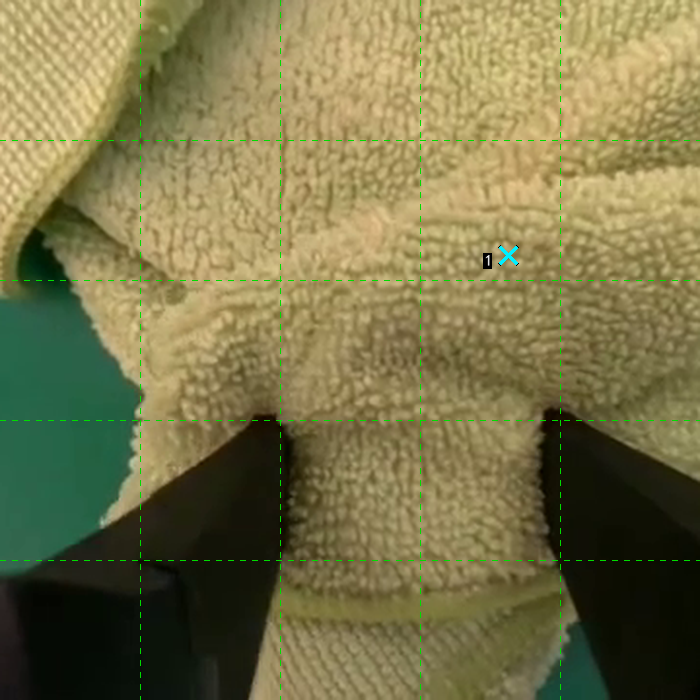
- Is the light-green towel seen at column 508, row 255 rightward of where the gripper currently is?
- yes
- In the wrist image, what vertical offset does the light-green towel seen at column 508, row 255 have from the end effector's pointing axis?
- Looks like 0.036 m up.
